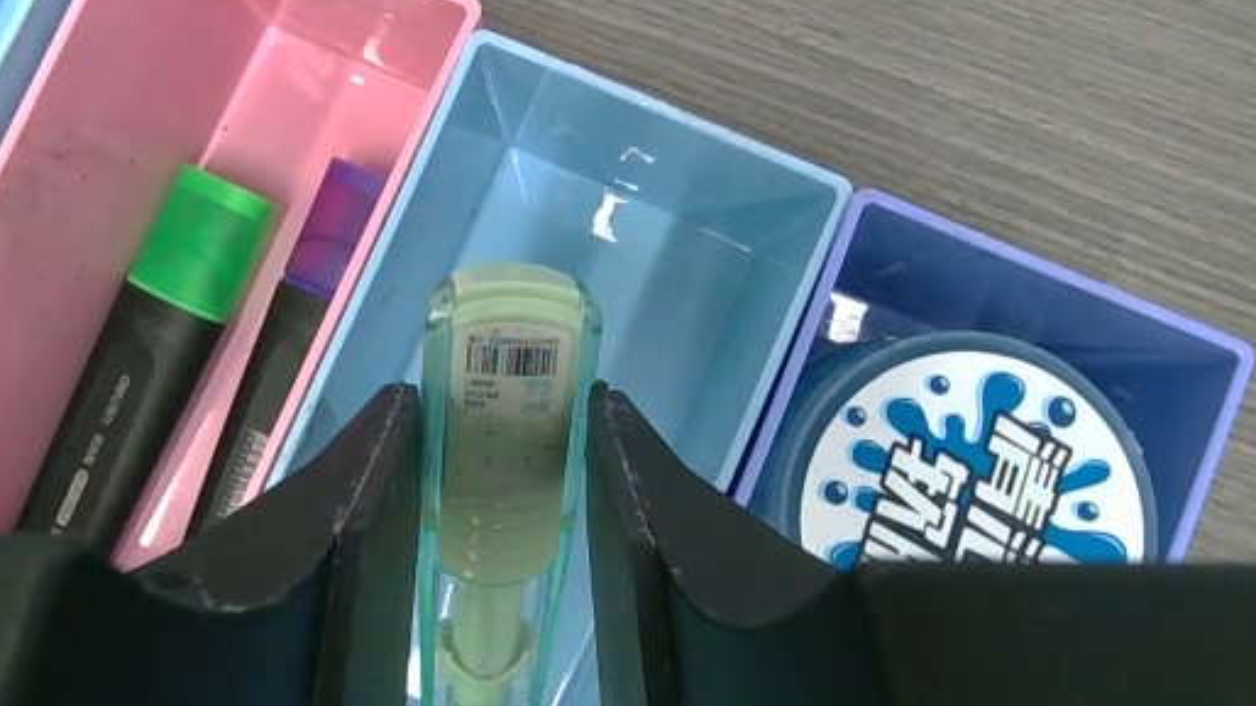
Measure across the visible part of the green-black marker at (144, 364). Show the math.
Physical span ≈ 2.5 cm
Opposite edges: (99, 341), (190, 387)
Span in the image = √((190 − 99)² + (387 − 341)²) = 102 px
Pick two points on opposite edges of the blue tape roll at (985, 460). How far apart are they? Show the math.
Physical span ≈ 5.9 cm
Opposite edges: (789, 452), (1138, 445)
Span in the image = √((1138 − 789)² + (452 − 445)²) = 349 px
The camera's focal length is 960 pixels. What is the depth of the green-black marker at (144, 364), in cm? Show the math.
Depth = focal length × physical span / span in the image = 960 × 2.5 / 102 = 23.5 cm
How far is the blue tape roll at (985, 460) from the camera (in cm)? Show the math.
Depth = focal length × physical span / span in the image = 960 × 5.9 / 349 = 16.2 cm
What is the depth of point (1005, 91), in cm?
24.1
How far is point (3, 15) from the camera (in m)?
0.26
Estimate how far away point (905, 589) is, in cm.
3.3
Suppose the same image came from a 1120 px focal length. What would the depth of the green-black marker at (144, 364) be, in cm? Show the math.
Depth = focal length × physical span / span in the image = 1120 × 2.5 / 102 = 27.5 cm
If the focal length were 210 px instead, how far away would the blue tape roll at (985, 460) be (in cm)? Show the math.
Depth = focal length × physical span / span in the image = 210 × 5.9 / 349 = 3.6 cm
